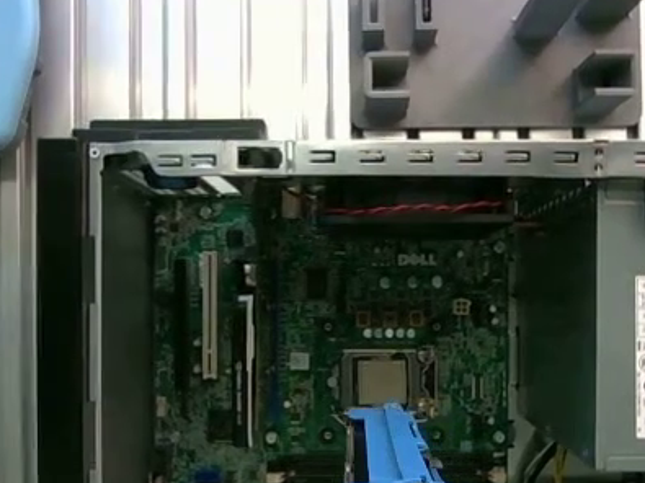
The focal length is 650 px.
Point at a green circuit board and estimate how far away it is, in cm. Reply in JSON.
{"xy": [345, 320], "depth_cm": 44.4}
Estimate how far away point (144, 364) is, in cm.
42.6
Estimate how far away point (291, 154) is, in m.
0.289
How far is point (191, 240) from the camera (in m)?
0.443
